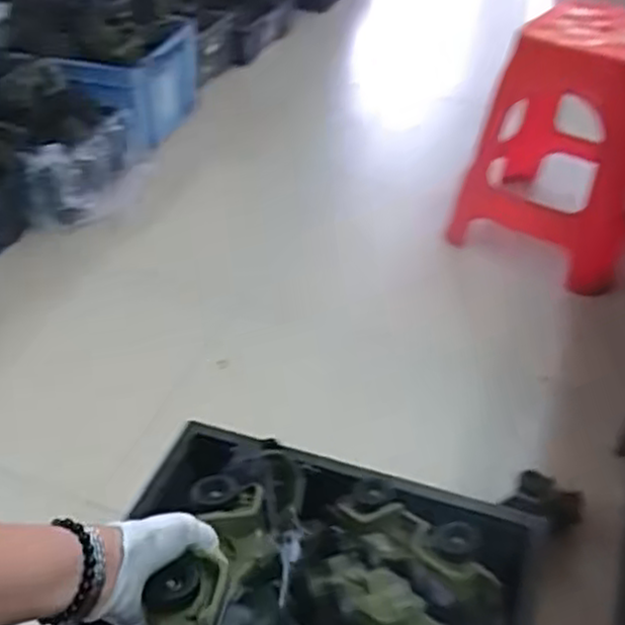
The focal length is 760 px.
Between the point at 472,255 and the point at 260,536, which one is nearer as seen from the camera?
the point at 260,536

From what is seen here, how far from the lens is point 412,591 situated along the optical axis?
61.3cm

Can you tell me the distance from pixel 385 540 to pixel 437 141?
6.551 feet

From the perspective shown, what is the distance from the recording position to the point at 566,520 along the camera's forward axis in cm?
117.3

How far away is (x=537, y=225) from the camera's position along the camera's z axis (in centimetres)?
179.2

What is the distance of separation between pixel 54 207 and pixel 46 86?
0.946ft

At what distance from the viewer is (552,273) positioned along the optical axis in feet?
5.869

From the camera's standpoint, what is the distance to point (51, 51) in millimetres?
1943

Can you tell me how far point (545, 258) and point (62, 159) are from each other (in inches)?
44.02

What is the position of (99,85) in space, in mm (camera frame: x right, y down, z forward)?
(-526, -558, 1911)

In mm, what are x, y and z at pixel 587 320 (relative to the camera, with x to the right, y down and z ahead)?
(626, 19, 1777)

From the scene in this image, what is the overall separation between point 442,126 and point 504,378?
1.000 metres

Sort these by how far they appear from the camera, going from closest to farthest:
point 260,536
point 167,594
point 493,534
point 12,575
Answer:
point 12,575 → point 167,594 → point 260,536 → point 493,534

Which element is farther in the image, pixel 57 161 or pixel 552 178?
pixel 552 178

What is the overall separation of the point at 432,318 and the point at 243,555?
4.631ft

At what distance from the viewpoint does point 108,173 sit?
185.4cm

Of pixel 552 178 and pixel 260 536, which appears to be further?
pixel 552 178

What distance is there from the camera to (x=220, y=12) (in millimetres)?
2748

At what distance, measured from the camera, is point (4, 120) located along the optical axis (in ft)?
5.642

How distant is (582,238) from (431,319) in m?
0.415

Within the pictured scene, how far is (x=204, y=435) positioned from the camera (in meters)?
0.891

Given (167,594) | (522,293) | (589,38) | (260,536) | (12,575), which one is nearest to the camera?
(12,575)

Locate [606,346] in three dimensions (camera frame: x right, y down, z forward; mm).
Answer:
(665, 79, 1763)
